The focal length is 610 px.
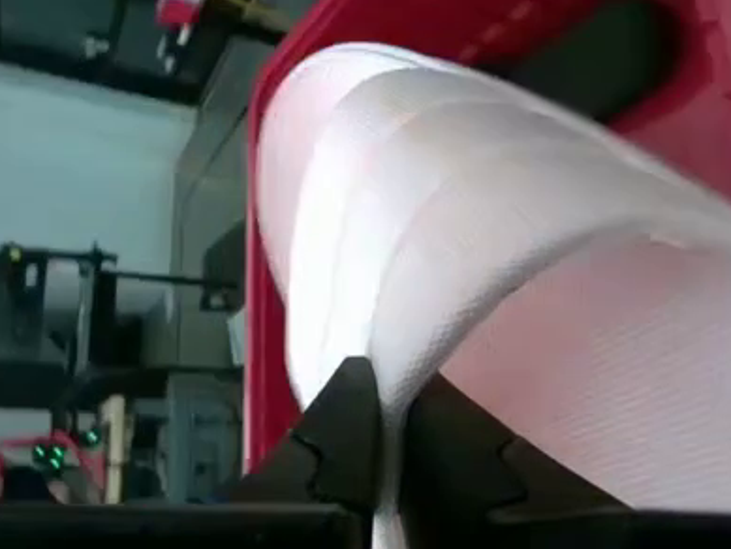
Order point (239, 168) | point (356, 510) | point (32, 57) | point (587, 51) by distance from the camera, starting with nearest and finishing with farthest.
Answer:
point (356, 510), point (587, 51), point (239, 168), point (32, 57)

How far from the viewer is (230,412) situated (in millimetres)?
3282

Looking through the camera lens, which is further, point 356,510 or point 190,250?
point 190,250

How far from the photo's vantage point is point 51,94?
15.433 ft

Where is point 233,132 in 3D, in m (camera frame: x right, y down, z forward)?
(-0.961, -1.030, 4.364)

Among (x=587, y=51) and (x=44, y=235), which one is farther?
(x=44, y=235)

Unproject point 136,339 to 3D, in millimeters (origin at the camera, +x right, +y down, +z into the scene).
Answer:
(-1819, 513, 4695)

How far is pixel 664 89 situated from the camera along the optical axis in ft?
1.538

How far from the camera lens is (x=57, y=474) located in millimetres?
2948

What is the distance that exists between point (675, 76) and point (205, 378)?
3391 mm

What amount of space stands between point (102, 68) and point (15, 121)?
0.888 meters

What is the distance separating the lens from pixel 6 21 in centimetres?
439.3

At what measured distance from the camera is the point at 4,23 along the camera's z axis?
4.405 meters

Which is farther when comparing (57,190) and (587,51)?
(57,190)

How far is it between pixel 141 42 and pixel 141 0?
408 millimetres

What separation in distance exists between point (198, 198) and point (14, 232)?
1378 millimetres

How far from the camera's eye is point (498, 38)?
562mm

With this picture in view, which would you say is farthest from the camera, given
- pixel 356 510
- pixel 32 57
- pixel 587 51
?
pixel 32 57

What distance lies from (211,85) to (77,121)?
1.126 meters

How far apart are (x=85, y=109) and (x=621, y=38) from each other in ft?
17.002

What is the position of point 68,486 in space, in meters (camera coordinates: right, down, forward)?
(-1.508, 1.073, 2.968)

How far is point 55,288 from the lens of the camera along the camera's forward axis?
3371mm

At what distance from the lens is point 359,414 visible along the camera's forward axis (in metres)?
0.079
